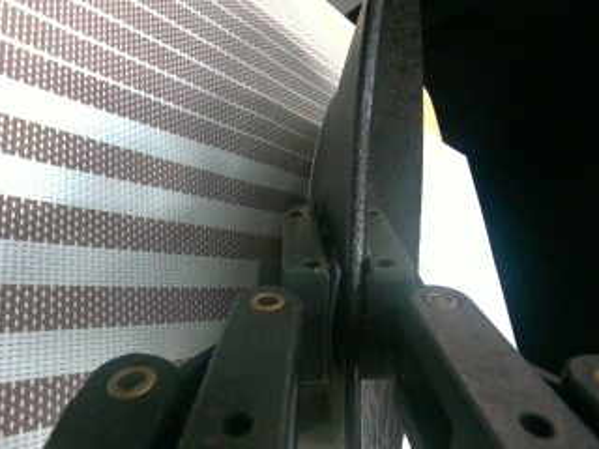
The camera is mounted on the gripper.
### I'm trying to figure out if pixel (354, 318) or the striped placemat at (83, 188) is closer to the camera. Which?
pixel (354, 318)

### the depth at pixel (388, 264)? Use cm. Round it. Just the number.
9

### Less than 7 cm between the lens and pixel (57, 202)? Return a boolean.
False

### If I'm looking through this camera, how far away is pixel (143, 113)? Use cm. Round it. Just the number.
14

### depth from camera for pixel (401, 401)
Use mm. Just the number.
75

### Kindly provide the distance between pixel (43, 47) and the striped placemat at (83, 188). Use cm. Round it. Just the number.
4

